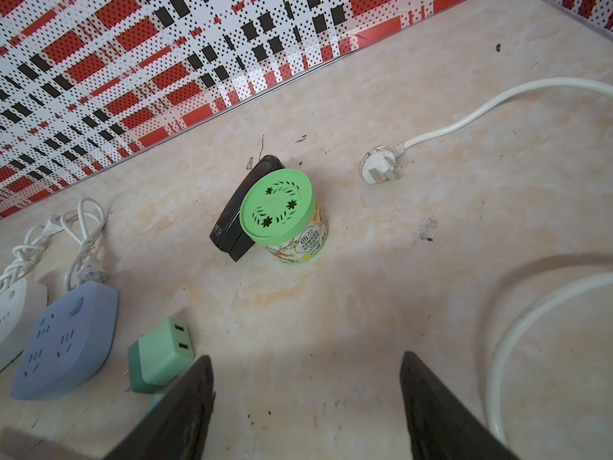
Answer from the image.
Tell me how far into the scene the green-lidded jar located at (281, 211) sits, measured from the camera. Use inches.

I'd estimate 8.3 inches.

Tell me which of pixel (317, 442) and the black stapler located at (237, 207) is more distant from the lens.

Probably the black stapler located at (237, 207).

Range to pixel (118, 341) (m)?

That's 0.274 metres.

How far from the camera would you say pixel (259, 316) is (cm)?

I'd estimate 22.7 centimetres.

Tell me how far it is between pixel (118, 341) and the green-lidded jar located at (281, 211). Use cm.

Around 23.0 centimetres, point to point.

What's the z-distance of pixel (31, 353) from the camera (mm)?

Pixel (31, 353) sits about 270 millimetres away.

